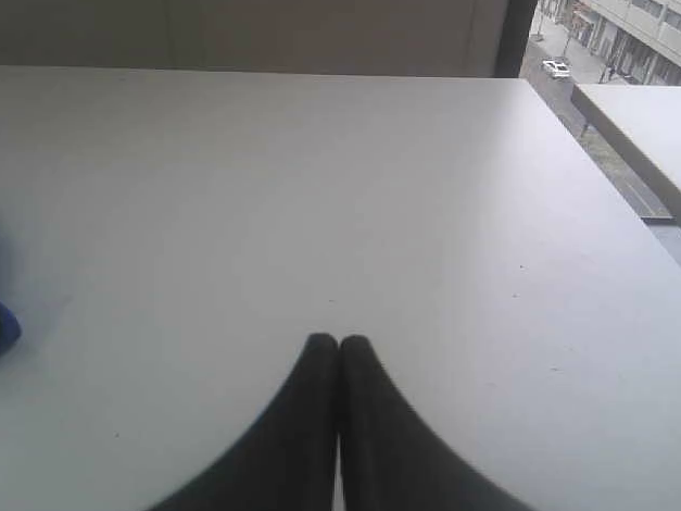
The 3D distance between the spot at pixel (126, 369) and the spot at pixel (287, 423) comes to 25.9 centimeters.
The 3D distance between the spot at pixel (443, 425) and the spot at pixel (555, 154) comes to 35.5 centimeters.
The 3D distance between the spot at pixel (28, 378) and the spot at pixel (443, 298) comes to 25.5 centimeters.
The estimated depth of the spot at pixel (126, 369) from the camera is 31.1 centimeters.
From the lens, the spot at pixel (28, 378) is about 30.3 centimeters away.
